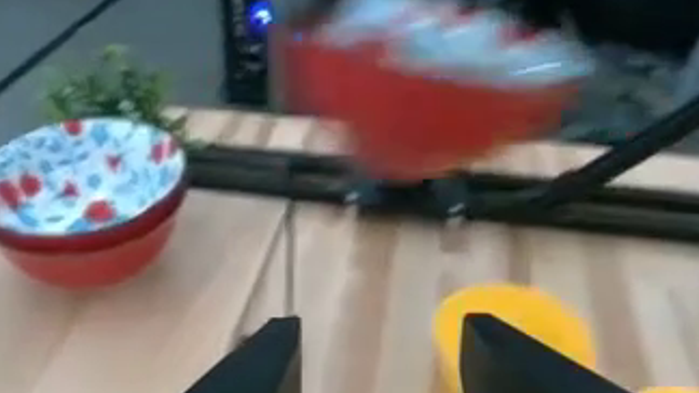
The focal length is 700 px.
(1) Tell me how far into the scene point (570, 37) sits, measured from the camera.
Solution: 2.15 meters
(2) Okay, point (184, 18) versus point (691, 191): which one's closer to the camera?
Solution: point (691, 191)
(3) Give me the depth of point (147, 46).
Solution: 3.11 meters
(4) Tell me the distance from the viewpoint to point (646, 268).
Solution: 0.68 meters
